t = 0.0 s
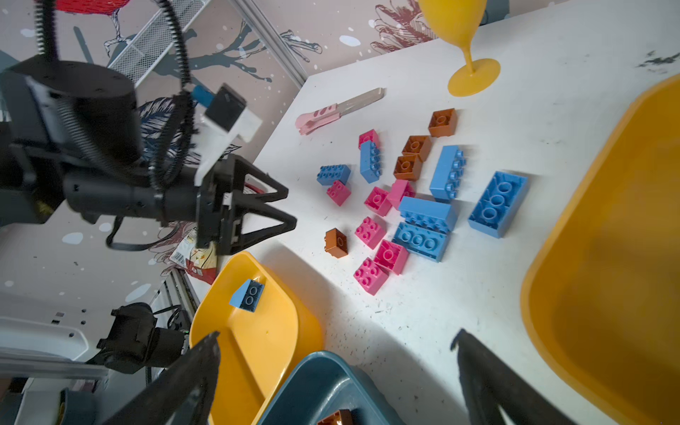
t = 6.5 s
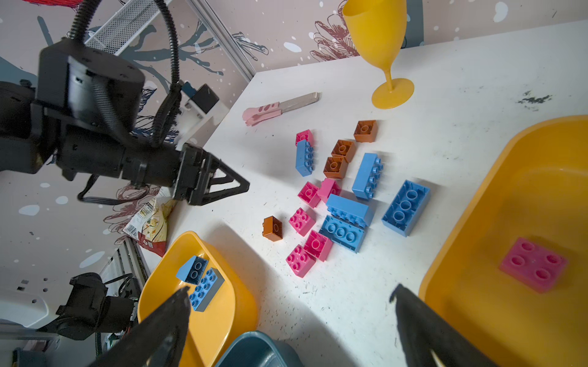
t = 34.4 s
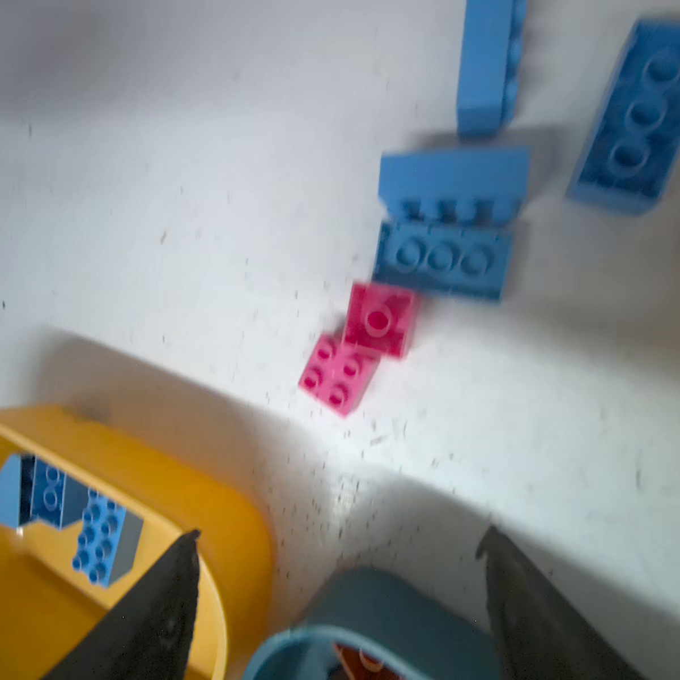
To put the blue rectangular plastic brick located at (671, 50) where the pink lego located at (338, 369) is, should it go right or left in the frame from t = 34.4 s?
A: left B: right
A
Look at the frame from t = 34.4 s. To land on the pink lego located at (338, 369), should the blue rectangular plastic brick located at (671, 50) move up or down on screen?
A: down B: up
A
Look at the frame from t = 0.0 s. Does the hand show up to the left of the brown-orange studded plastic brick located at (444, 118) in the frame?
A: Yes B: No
A
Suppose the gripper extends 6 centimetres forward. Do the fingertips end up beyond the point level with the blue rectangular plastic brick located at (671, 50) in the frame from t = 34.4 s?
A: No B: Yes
A
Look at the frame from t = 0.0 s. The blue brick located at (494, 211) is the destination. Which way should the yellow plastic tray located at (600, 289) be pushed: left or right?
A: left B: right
A
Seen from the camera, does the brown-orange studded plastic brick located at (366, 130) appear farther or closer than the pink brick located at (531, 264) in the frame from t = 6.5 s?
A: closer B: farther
B
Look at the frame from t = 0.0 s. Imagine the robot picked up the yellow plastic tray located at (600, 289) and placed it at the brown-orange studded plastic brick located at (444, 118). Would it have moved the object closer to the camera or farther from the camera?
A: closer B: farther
B
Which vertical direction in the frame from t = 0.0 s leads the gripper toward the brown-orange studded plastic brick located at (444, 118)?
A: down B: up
B
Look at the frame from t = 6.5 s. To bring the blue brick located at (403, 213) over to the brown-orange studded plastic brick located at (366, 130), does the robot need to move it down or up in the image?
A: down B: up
B
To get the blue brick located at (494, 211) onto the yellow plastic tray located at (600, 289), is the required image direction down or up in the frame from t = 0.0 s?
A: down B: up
A
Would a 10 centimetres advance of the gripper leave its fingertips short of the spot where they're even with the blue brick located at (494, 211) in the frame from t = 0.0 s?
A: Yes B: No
A
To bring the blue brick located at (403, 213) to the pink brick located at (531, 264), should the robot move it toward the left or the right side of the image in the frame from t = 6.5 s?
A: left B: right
B
